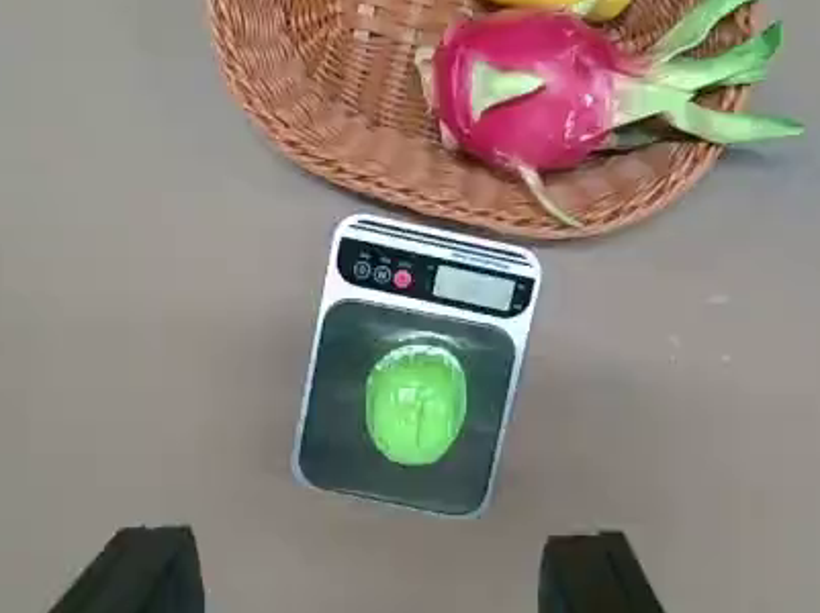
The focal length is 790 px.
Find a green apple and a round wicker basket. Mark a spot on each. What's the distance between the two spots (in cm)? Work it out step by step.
Green apple: at (414, 403), depth ≈ 48.2 cm
Round wicker basket: at (258, 45), depth ≈ 52.0 cm
Offset in the image plane ≈ 25.3 cm
Depth offset = 52.0 - 48.2 = 3.8 cm
Distance = √(offset in the image plane² + depth offset²) = √(25.3² + 3.8²) = 25.6 cm
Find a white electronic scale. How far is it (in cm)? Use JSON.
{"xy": [436, 276], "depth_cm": 55.6}
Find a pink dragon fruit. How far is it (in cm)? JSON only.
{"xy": [536, 88], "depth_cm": 43.3}
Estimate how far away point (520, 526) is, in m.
0.598
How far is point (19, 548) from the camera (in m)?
0.615
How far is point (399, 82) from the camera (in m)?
0.548
